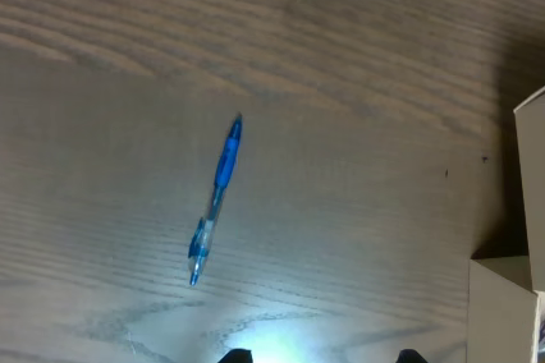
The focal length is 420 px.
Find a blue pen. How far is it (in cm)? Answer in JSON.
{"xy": [202, 240], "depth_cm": 35.0}
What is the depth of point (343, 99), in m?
0.349
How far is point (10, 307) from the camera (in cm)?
34.3
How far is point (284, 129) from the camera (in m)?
0.347
